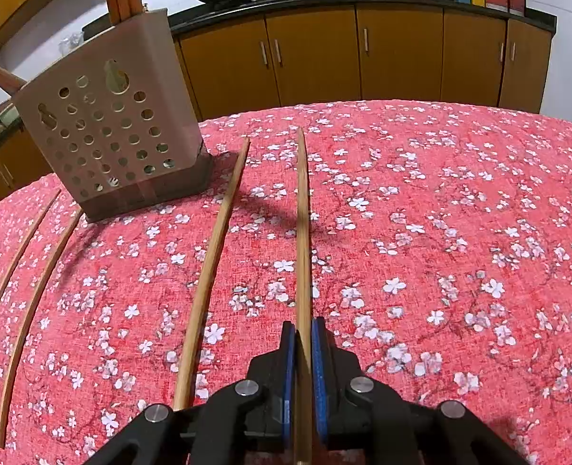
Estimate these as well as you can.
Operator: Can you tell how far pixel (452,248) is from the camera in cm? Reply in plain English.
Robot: Roughly 14.5 centimetres.
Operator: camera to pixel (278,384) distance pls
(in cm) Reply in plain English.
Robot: It's about 7.9 centimetres away.
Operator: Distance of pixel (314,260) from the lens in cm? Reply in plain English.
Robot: Somewhere near 15.5 centimetres.
